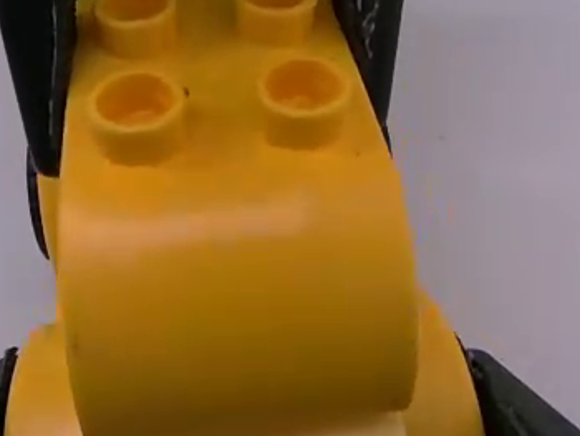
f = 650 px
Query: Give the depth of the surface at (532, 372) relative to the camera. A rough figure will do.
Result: I'd say 5 inches.
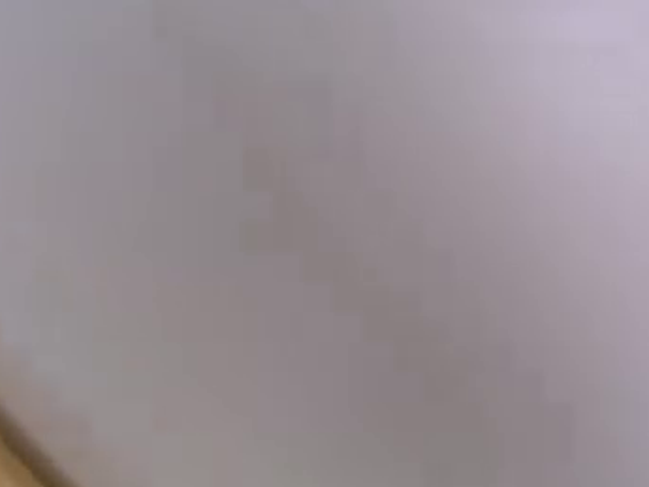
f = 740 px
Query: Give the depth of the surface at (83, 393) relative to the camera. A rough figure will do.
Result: I'd say 8 inches.
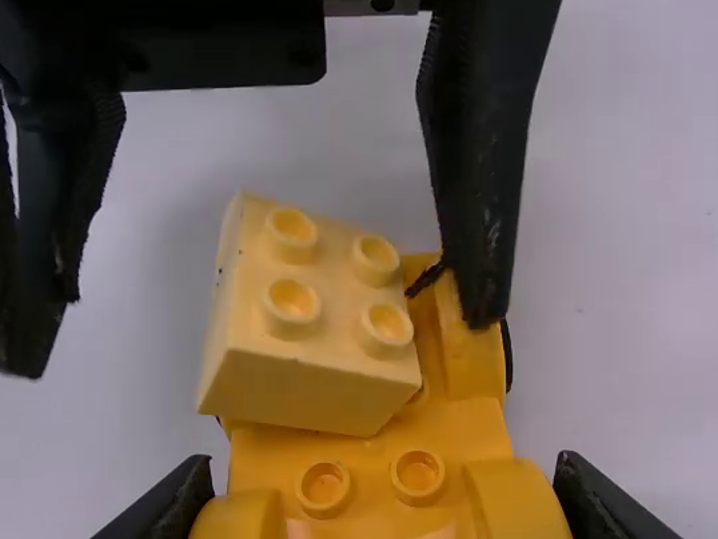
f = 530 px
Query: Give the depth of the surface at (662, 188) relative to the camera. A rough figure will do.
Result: I'd say 6 inches.
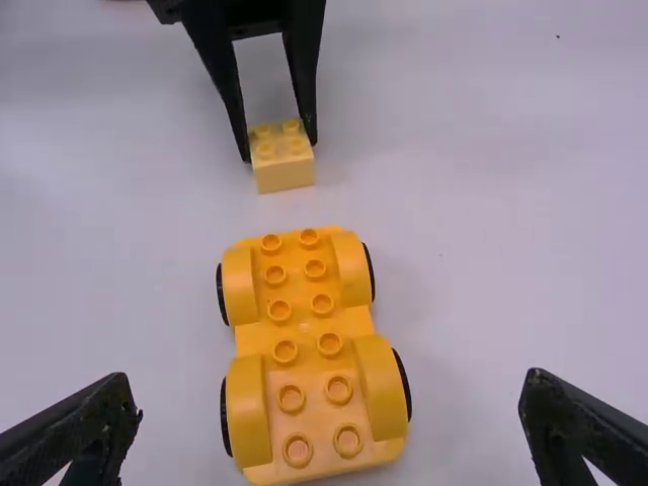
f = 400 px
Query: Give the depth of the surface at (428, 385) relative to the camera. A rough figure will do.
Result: I'd say 6 inches.
